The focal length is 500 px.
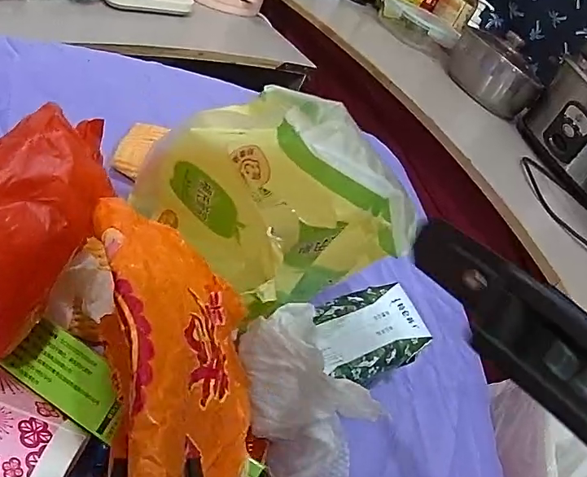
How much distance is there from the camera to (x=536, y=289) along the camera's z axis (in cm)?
11.1

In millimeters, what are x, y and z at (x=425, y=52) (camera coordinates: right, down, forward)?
(289, -388, 972)

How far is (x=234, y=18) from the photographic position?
80.3 cm

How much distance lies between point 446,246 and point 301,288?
0.10 metres

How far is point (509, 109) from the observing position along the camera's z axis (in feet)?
2.96

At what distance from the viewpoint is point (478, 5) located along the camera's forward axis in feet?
3.62

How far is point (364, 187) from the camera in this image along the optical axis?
0.19m

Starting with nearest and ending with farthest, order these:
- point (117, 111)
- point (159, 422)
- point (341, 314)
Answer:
point (159, 422)
point (341, 314)
point (117, 111)

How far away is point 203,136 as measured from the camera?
213mm

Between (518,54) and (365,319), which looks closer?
(365,319)

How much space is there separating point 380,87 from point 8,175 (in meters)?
0.70

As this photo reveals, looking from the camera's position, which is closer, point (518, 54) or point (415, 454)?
point (415, 454)

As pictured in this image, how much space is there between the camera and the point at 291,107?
211 millimetres

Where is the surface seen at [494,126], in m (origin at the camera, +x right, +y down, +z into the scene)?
(0.370, -0.211, 0.845)

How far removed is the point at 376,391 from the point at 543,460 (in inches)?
6.62

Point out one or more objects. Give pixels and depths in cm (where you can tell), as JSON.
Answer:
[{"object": "red bag", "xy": [2, 252], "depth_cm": 13.5}, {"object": "yellow-green bag", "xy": [270, 206], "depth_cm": 19.7}, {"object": "white tissue", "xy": [297, 434], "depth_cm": 23.0}, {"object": "orange bag", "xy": [179, 350]}, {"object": "green-white carton", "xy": [374, 333], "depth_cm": 30.3}]

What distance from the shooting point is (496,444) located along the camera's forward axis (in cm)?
37.1

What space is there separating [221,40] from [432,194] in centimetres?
38.4
